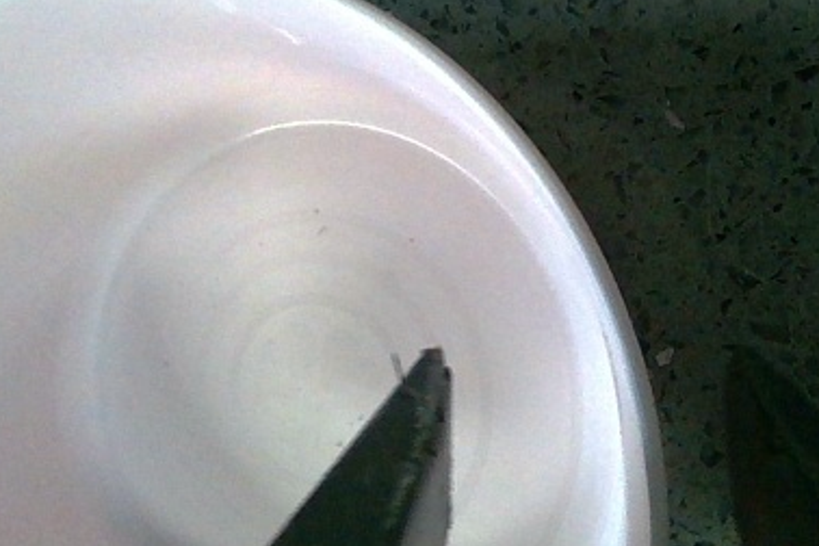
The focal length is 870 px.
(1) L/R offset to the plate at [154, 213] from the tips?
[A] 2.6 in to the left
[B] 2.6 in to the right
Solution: A
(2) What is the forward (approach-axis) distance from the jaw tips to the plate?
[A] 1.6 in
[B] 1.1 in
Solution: A
